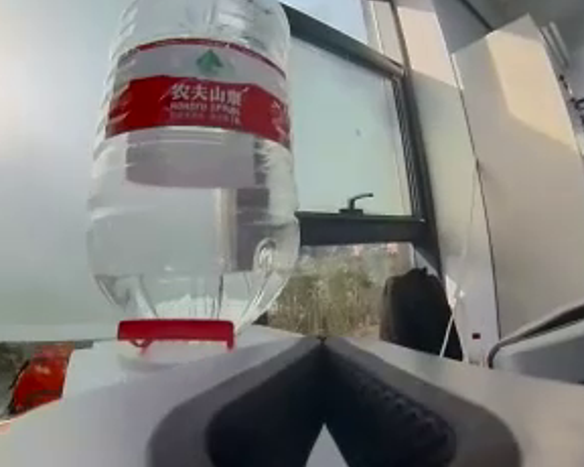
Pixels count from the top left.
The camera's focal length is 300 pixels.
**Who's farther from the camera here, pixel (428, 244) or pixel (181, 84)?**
pixel (428, 244)

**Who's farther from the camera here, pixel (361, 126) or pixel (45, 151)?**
pixel (361, 126)

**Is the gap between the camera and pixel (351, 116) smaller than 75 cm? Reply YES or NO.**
NO

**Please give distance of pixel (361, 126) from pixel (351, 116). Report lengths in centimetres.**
7

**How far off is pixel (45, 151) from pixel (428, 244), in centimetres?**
143

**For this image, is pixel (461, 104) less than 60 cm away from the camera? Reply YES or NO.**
NO

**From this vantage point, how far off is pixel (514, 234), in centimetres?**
102

